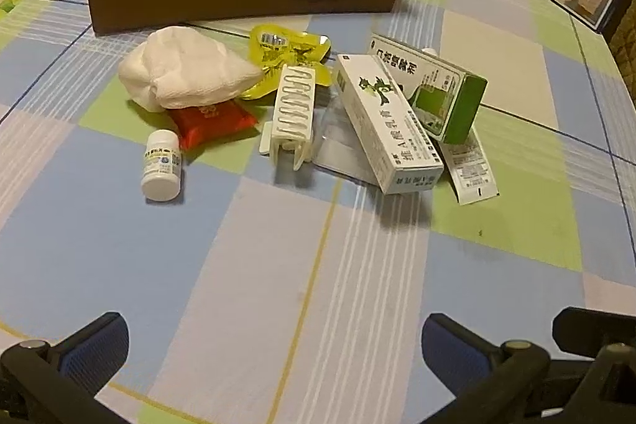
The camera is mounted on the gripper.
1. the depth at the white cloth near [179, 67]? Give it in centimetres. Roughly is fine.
Approximately 32 centimetres.
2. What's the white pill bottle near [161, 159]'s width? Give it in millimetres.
Probably around 26 millimetres.
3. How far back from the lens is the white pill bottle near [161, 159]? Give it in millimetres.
I'd say 310 millimetres.
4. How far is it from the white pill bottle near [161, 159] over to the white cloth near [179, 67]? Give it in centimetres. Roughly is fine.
Just about 7 centimetres.
